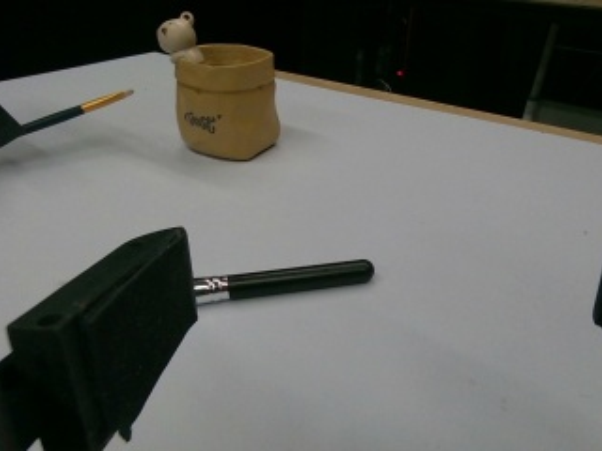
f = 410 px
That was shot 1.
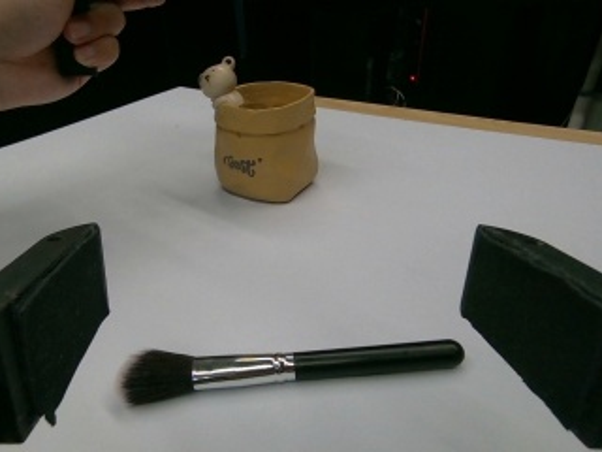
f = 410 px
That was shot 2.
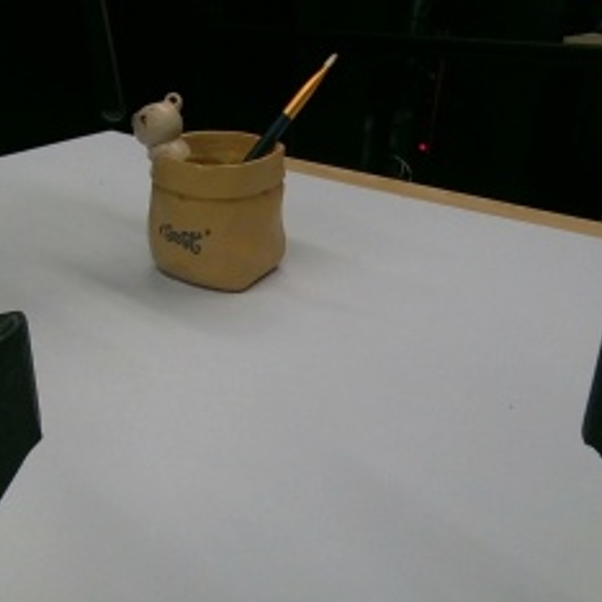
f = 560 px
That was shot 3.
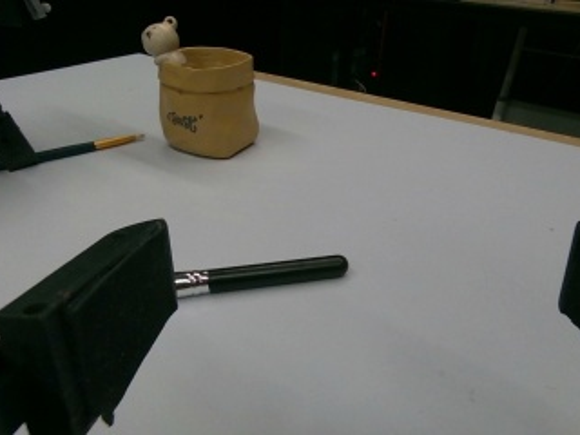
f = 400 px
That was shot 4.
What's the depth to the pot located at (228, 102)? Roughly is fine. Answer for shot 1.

Estimated at 31 cm.

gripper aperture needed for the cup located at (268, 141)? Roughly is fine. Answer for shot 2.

Best guess: 8 cm.

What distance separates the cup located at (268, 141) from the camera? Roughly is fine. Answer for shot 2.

Looks like 30 cm.

